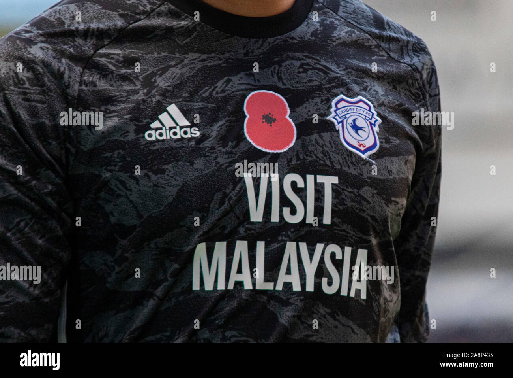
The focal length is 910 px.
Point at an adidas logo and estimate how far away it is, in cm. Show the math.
Pixel: (171, 126)
Edge pixels: (144, 133), (197, 127)
Apparent span = √((197 - 144)² + (133 - 127)²) = 53 px
Physical span ≈ 6.7 cm
Depth = focal length × physical span / apparent span = 910 × 6.7 / 53 = 115.0 cm
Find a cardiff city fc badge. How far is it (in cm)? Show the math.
Pixel: (356, 124)
Edge pixels: (340, 94), (371, 152)
Apparent span = √((371 - 340)² + (152 - 94)²) = 66 px
Physical span ≈ 8.8 cm
Depth = focal length × physical span / apparent span = 910 × 8.8 / 66 = 121.3 cm
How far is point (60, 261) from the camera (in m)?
1.11
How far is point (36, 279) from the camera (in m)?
1.09
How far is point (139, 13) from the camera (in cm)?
118.1
